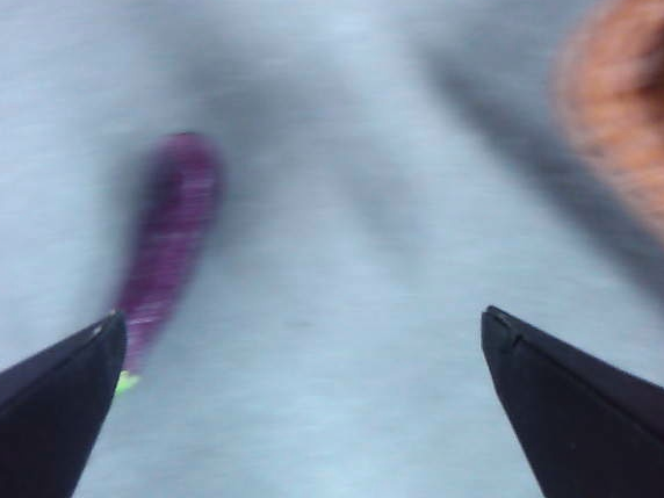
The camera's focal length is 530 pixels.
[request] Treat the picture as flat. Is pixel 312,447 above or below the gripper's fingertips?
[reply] below
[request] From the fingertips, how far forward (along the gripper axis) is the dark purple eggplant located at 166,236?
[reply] 6.5 inches
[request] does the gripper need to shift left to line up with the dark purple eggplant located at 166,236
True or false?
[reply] true
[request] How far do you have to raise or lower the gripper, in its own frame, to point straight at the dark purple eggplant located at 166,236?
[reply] down: 1.7 inches
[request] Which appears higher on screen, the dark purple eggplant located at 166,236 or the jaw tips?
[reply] the dark purple eggplant located at 166,236
